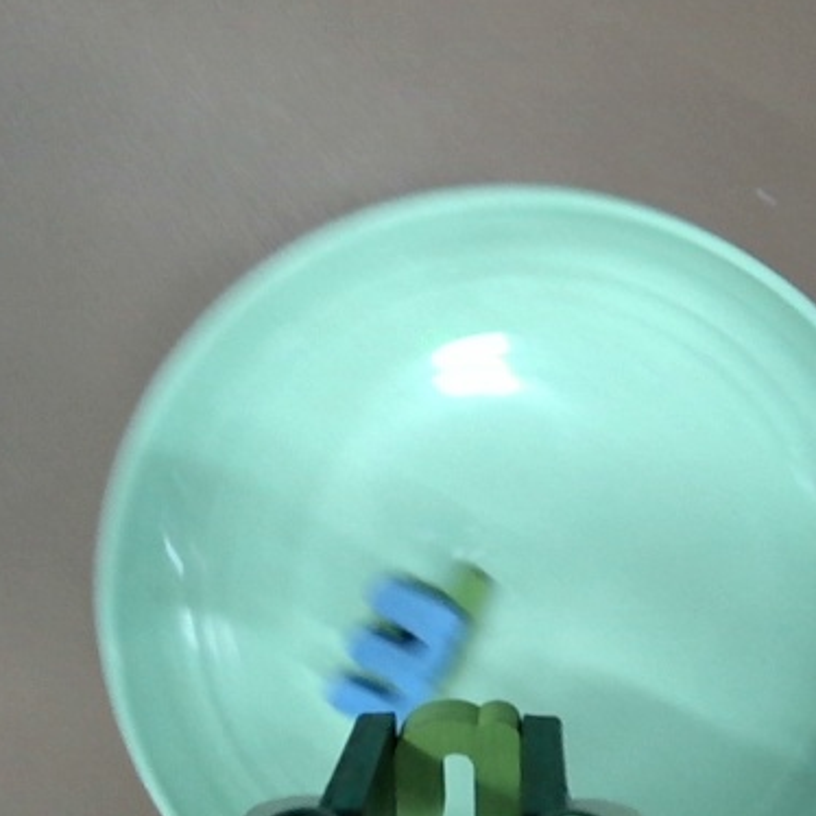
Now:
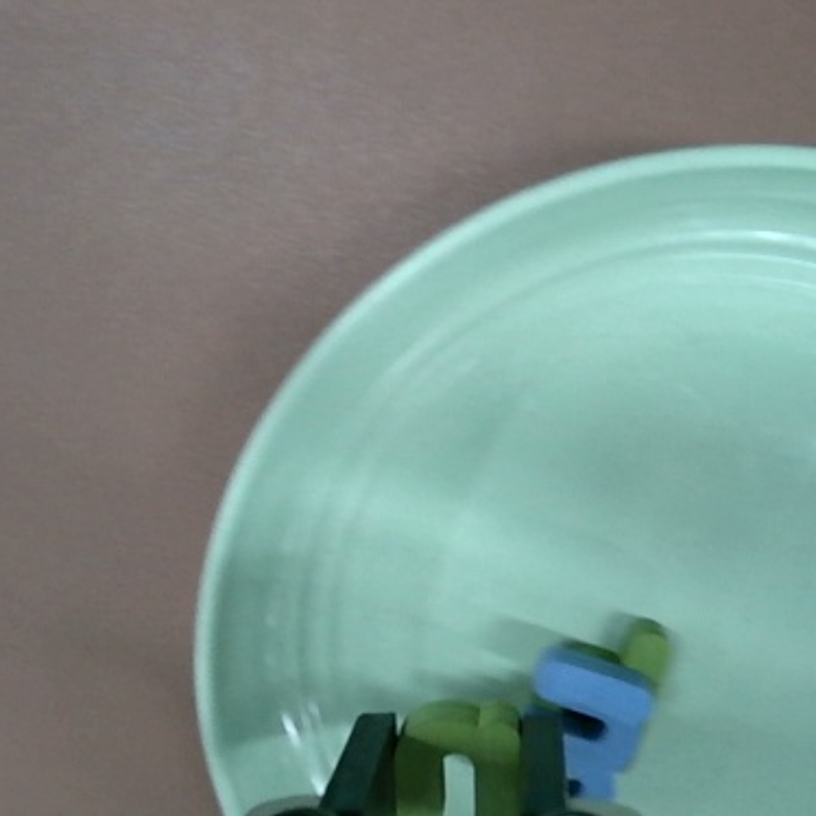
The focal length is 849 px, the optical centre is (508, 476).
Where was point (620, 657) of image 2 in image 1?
[449, 595]
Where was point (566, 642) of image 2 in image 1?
[407, 578]
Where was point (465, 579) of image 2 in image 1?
[331, 515]
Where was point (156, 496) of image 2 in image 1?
[95, 424]
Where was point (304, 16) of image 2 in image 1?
[254, 65]
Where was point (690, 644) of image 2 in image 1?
[508, 590]
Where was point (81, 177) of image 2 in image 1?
[70, 168]
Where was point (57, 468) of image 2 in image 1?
[20, 393]
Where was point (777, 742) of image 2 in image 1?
[574, 682]
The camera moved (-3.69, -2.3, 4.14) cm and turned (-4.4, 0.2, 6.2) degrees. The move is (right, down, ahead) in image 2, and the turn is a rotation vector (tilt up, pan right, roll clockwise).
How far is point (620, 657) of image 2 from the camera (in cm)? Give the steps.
Same point in image 1: (449, 595)
Lens distortion: small
Without the rotation = (449, 595) rotated by (4.4, -0.2, -6.2) degrees = (456, 535)
Shift in x = 456 − 620 = -164 px
Pixels from centre = 456 − 508 = -52 px
Depth = (focal length × move right − pixels from centre × move ahead) ÷ shift = (849 × (-3.69) − (-52) × 4.14) ÷ (-164) = (-3132.81 − (-215.28)) ÷ (-164) = -2917.53 ÷ (-164) = 17.8 cm
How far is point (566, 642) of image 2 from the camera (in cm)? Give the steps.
Same point in image 1: (407, 578)
Lens distortion: small
Without the rotation = (407, 578) rotated by (4.4, -0.2, -6.2) degrees = (413, 523)
Shift in x = 413 − 566 = -153 px
Pixels from centre = 413 − 508 = -95 px
Depth = (focal length × move right − pixels from centre × move ahead) ÷ shift = (849 × (-3.69) − (-95) × 4.14) ÷ (-153) = (-3132.81 − (-393.3)) ÷ (-153) = -2739.51 ÷ (-153) = 17.9 cm
